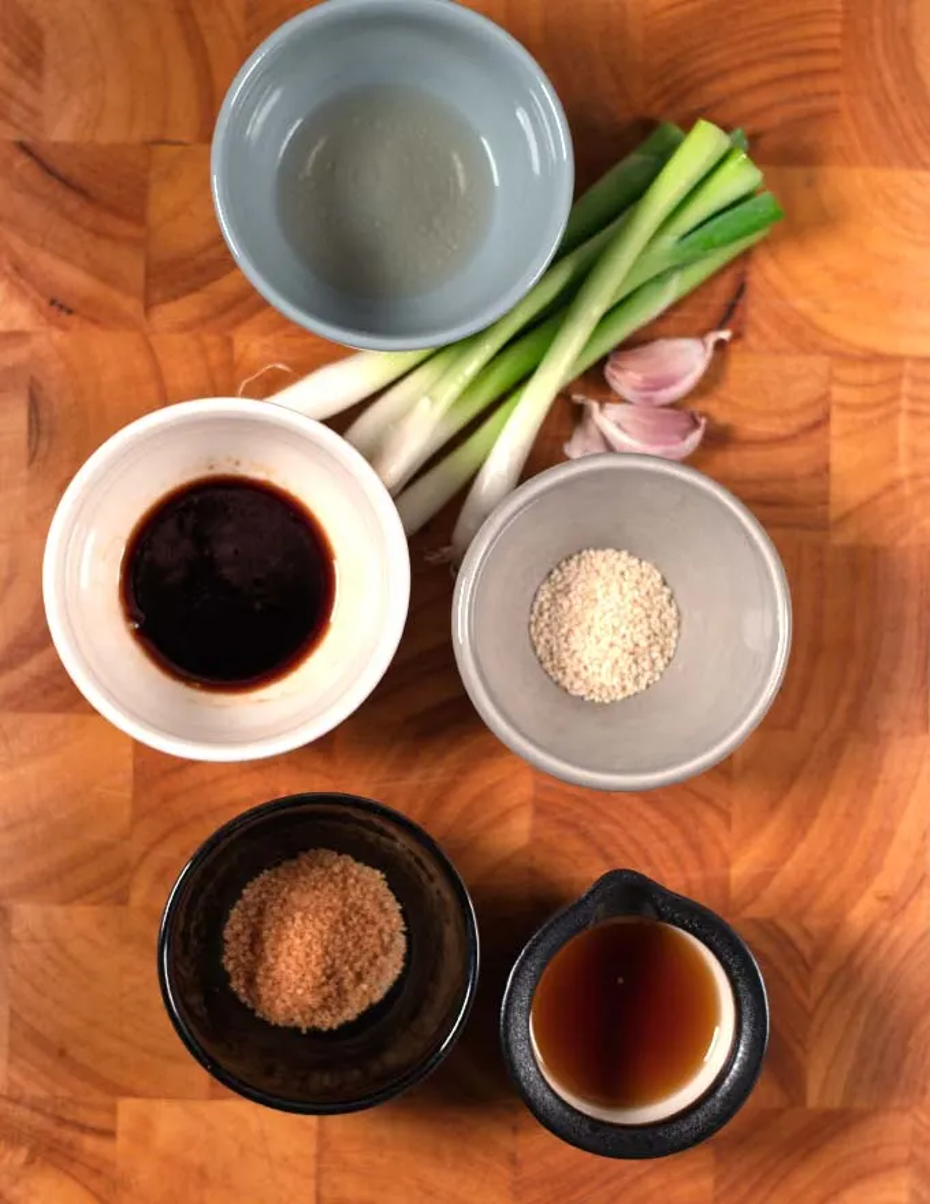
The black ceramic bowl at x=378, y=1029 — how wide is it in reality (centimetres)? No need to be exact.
roughly 8 centimetres
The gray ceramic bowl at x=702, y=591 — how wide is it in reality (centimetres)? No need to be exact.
roughly 8 centimetres
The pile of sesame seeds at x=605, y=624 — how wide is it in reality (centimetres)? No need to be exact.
roughly 4 centimetres
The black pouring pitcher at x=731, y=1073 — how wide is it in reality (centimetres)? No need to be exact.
roughly 6 centimetres
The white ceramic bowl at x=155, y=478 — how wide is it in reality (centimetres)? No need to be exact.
roughly 9 centimetres
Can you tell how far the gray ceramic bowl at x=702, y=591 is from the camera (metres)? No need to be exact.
roughly 0.50 metres
